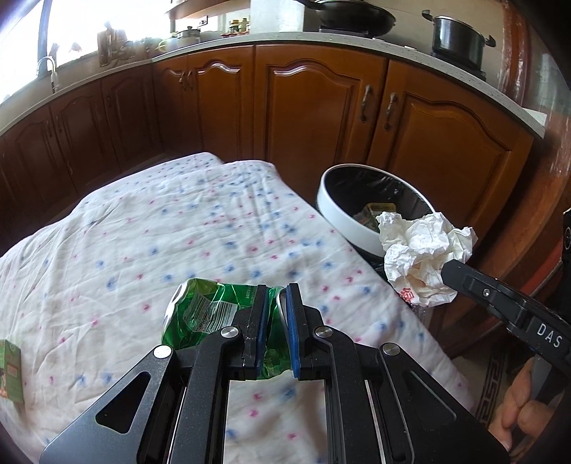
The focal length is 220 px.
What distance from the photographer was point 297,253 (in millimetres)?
247

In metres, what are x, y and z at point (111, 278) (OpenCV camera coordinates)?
(-0.195, 0.053, 0.206)

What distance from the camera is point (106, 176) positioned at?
1116mm

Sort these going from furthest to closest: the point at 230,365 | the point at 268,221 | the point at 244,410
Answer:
the point at 268,221
the point at 244,410
the point at 230,365

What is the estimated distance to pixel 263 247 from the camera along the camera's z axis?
0.832ft

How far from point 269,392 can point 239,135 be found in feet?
3.034

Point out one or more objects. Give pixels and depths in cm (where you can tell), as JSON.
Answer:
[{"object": "green carton", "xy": [11, 371]}, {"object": "spotted cloth", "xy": [178, 232], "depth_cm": 26.4}, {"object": "crushed green can", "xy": [211, 314], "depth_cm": 11.8}]

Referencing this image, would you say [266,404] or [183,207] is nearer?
[266,404]

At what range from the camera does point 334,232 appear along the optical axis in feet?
0.864

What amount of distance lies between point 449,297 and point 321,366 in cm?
12.9

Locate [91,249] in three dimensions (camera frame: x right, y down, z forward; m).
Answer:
(-0.259, 0.021, 0.232)

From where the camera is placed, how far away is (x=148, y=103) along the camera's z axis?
109.3 cm

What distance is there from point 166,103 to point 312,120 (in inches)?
39.27

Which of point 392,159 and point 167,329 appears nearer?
point 167,329

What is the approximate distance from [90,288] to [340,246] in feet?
1.020

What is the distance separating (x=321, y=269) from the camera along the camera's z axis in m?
0.234

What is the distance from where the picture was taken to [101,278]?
0.671ft

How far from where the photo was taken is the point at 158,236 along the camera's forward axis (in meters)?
0.258
